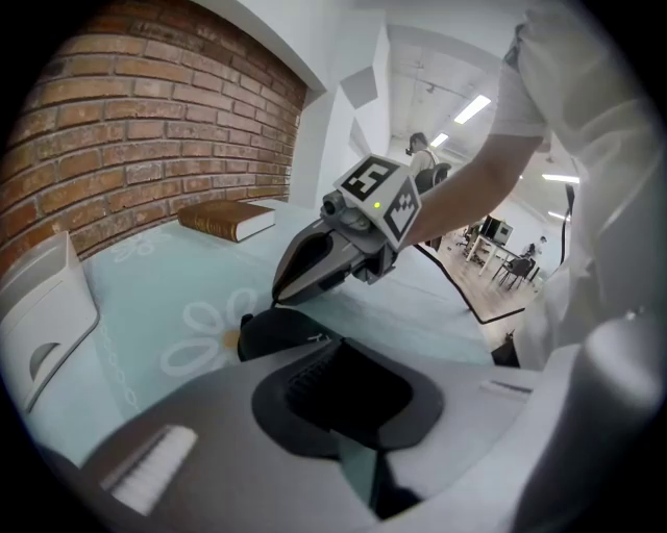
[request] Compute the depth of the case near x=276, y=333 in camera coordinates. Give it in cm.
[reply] Approximately 11.9 centimetres
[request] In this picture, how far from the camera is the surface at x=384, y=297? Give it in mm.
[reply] Approximately 269 millimetres
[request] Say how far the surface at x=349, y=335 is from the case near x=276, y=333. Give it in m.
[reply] Approximately 0.098 metres
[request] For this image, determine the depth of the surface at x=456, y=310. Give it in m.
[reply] Approximately 0.276 metres
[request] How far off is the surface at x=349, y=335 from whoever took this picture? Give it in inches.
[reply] Approximately 7.3 inches
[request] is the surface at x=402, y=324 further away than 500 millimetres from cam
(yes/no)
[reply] No
